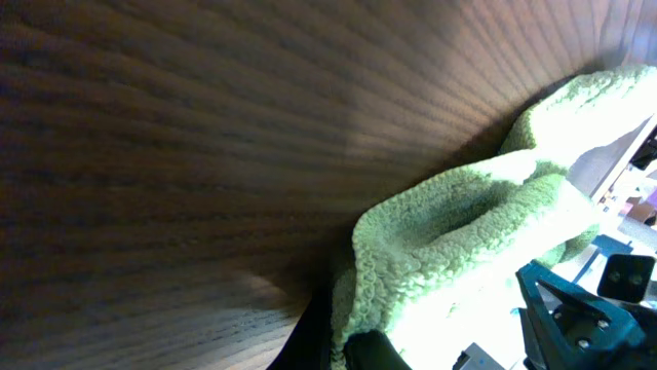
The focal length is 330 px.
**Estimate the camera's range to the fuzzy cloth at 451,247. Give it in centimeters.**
9.5 cm.

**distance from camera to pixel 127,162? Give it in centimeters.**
4.2 cm.

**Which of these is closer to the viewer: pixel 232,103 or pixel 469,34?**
Pixel 232,103.

